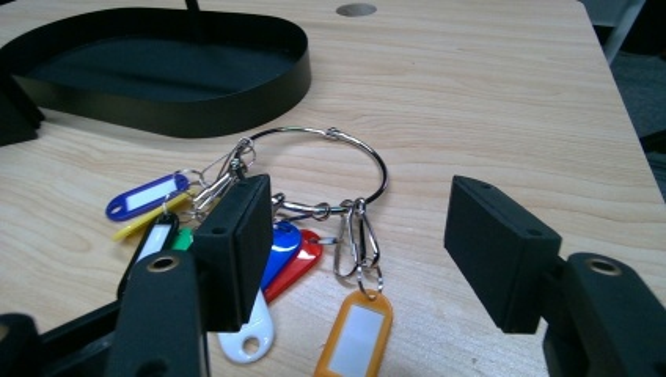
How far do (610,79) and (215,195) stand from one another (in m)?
0.31

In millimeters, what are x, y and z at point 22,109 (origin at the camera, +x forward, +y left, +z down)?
(253, 231, -59)

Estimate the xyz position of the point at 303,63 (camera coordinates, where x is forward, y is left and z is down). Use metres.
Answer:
(0.260, 0.022, -0.095)

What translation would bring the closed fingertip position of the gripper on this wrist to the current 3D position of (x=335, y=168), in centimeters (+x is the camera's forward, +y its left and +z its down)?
(9.9, 0.7, -1.9)

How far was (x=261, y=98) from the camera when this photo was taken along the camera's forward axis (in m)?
0.23

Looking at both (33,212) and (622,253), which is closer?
(622,253)

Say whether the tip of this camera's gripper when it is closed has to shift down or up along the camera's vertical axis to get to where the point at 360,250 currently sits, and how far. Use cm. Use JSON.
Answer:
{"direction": "down", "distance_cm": 2.3}

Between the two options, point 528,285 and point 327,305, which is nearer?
point 528,285

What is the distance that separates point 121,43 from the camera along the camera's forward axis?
375 mm

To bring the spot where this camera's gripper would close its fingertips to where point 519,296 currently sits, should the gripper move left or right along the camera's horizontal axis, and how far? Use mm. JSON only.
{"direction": "right", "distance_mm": 32}

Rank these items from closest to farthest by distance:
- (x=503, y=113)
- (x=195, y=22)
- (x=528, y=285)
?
1. (x=528, y=285)
2. (x=503, y=113)
3. (x=195, y=22)

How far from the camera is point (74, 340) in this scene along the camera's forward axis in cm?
6.2

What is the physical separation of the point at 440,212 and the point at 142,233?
0.16 m

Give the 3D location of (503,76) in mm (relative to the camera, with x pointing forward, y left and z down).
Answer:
(280, -141, -93)

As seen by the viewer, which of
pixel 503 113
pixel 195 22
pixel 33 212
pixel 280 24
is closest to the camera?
pixel 33 212

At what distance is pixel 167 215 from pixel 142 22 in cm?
31.3

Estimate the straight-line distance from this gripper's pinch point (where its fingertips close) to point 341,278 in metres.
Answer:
0.06

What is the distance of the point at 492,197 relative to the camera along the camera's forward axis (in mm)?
89

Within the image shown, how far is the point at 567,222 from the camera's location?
17.2 centimetres

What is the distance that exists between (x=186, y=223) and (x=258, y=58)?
0.21m

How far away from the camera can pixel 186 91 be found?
0.952 feet

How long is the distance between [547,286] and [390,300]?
85 mm

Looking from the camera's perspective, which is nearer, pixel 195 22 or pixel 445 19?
pixel 195 22

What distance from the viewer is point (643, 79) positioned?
1.50 m

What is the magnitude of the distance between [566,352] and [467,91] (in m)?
0.24

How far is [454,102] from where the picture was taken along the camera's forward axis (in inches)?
10.06

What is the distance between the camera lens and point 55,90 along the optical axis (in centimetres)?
25.9
